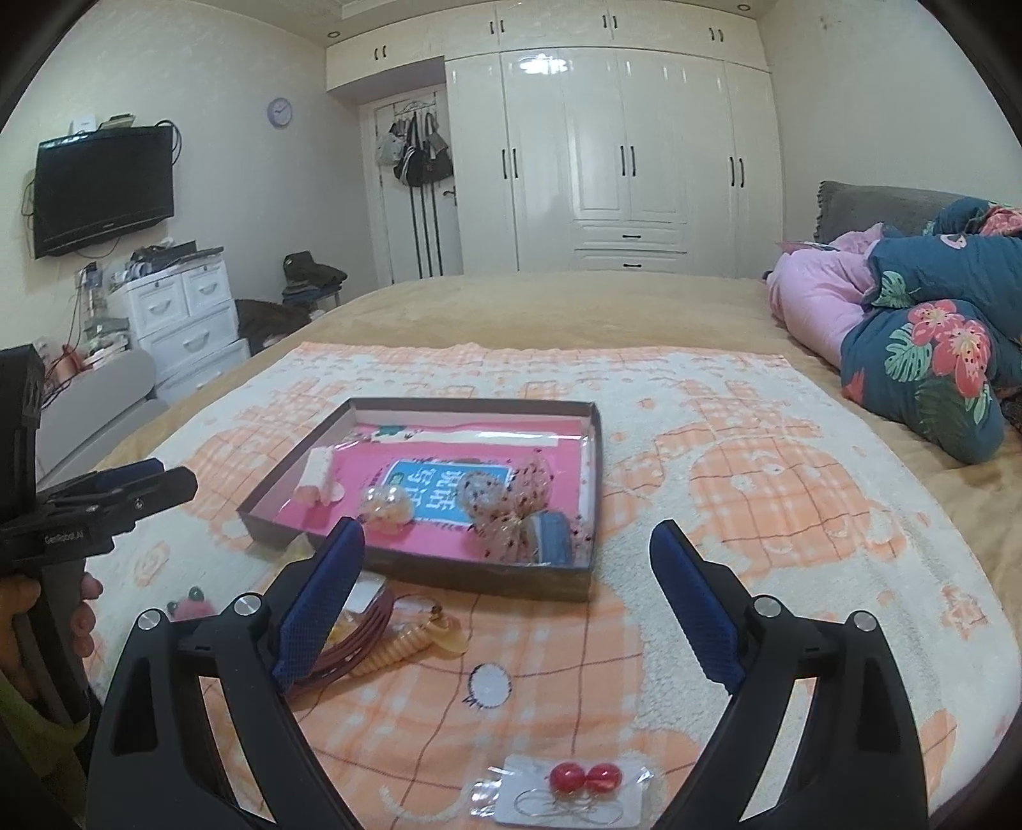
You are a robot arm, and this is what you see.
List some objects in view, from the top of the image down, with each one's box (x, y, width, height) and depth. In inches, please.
- white wardrobe: [446, 47, 336, 231], 82.8 in
- white drawer cabinet: [156, 340, 94, 65], 50.3 in
- pink shallow box: [238, 398, 364, 203], 17.4 in

